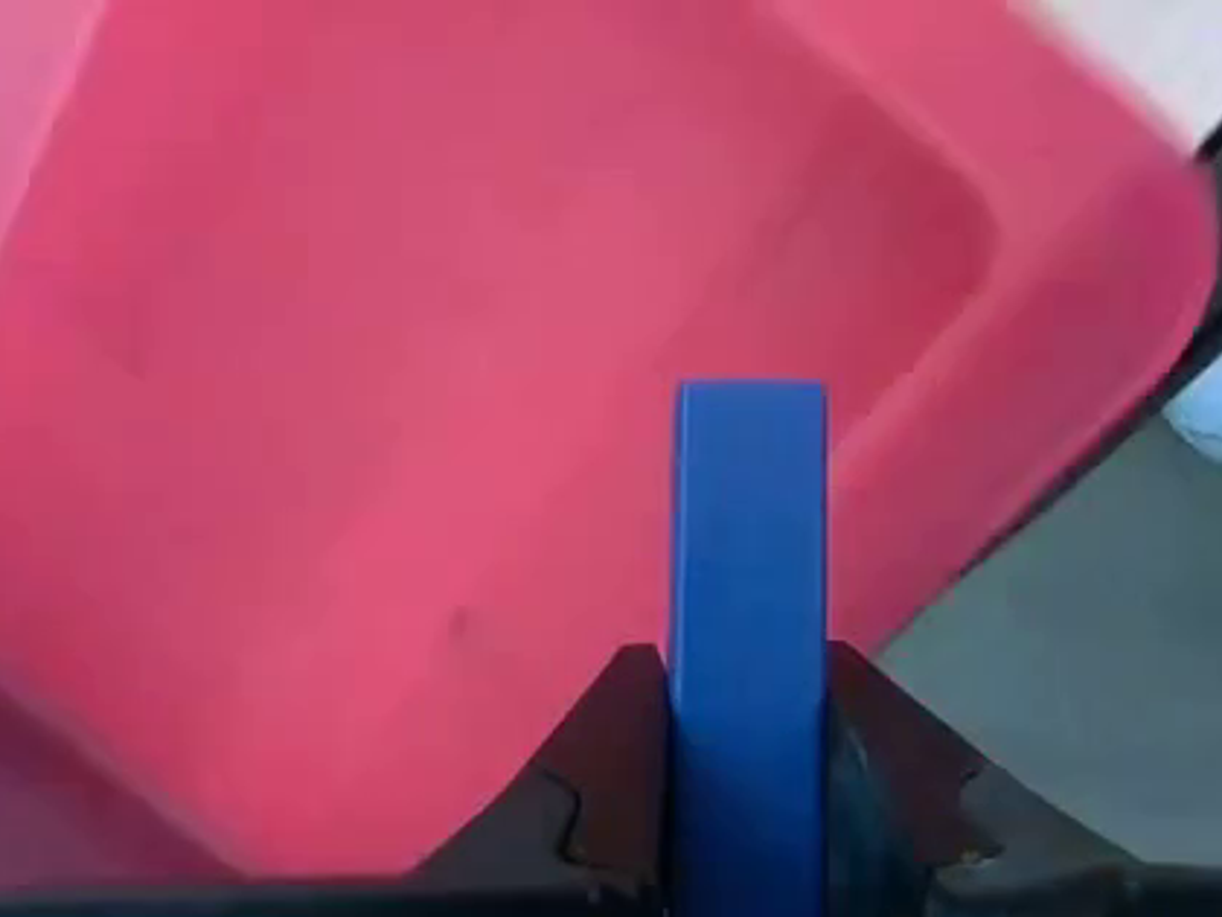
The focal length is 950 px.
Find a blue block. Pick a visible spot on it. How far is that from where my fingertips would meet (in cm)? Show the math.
Where the fingertips would meet: at (727, 696), depth ~ 11.0 cm
Blue block: at (746, 659), depth ~ 8.5 cm
Ahead = object depth - fingertip depth = 8.5 - 11.0 = -2.5 cm
Right of the fingertips ~ -0.1 cm
Down from the fingertips ~ -0.8 cm
Straight-line distance = sqrt(ahead**2 + right**2 + down**2) = sqrt((-2.5)**2 + (-0.1)**2 + (-0.8)**2) = 2.6 cm
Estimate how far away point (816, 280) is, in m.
0.175
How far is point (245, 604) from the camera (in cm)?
22.7
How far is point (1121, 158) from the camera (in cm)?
15.6
